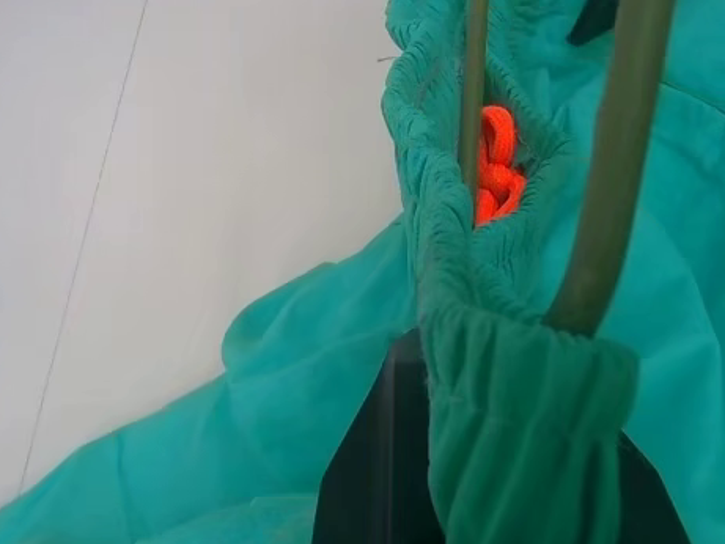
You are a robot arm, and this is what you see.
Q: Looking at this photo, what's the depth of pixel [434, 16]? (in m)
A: 0.124 metres or so.
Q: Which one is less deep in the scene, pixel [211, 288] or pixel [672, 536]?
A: The nearer one is pixel [672, 536].
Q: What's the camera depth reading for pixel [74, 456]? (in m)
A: Looks like 0.221 metres.
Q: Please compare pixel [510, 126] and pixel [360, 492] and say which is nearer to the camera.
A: Pixel [360, 492] is the nearer one.
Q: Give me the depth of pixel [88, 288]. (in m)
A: Pixel [88, 288] sits about 0.274 metres away.
